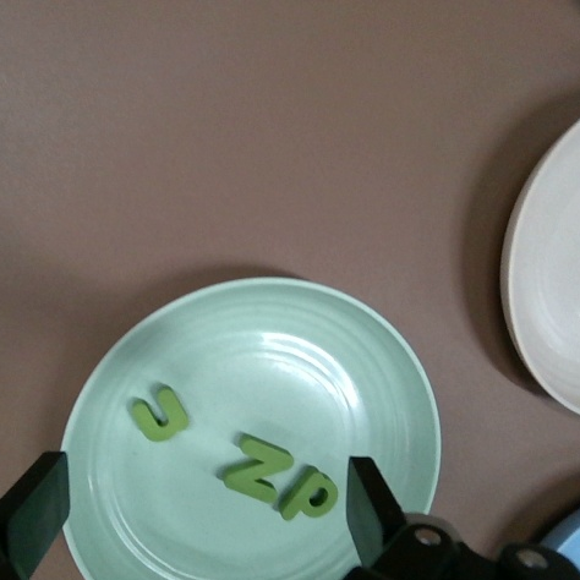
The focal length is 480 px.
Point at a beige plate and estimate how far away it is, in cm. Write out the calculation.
Pixel: (578, 282)
Opposite edges: (562, 135), (562, 405)
Span in the image = 405 - 135 = 270 px
True span: about 15.2 cm
Depth = focal length * true span / span in the image = 480 * 15.2 / 270 = 27.0 cm
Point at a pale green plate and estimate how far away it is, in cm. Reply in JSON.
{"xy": [247, 355], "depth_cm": 25.1}
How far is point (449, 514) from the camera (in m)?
0.296
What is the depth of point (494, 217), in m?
0.279
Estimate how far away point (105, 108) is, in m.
0.229
